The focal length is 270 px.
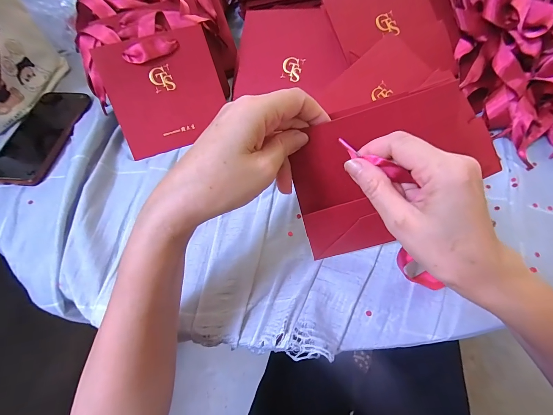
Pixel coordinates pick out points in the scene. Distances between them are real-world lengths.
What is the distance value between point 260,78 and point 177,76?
10.9cm

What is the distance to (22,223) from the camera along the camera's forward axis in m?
0.313

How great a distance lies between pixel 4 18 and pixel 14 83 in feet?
0.269

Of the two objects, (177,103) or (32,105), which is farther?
(32,105)

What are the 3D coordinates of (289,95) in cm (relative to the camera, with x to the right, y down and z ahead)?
(0.8, -7.2, 17.4)

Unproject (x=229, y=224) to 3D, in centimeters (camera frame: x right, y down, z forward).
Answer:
(-5.4, 1.9, 30.4)

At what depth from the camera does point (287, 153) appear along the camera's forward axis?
0.197 metres

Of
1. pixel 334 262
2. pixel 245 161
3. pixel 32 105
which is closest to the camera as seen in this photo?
pixel 245 161

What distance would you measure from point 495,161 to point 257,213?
0.294 meters

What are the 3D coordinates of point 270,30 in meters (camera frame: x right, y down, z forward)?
(-0.008, -0.246, 0.375)

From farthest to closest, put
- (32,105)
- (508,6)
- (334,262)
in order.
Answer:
(32,105)
(508,6)
(334,262)

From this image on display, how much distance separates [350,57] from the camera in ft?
1.024

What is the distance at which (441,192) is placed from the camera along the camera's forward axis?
0.523 feet

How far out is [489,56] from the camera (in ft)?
1.103

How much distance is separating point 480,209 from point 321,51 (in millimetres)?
284

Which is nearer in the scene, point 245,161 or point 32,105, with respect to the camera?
point 245,161

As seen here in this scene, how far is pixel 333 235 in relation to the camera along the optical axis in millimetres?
253

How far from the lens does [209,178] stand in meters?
0.155

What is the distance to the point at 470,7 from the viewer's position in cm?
33.8

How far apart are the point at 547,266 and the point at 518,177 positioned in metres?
0.106

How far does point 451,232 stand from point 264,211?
7.58 inches

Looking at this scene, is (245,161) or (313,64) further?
(313,64)

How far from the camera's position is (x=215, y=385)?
922 mm
